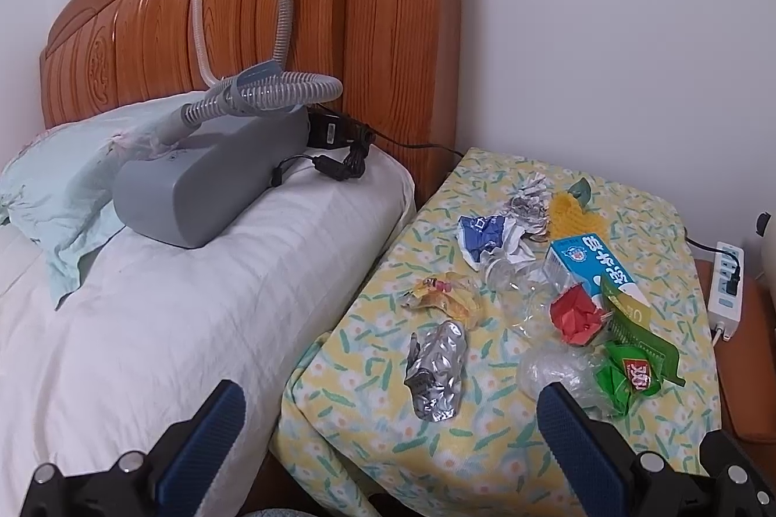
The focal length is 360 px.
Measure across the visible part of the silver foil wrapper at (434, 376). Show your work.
Actual span ≈ 7.7 cm
Endpoints: (429, 421), (440, 323)
Span in the image = √((440 - 429)² + (421 - 323)²) = 99 px
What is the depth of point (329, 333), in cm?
32.7
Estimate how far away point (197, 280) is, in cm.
28.3
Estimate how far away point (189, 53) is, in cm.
47.1
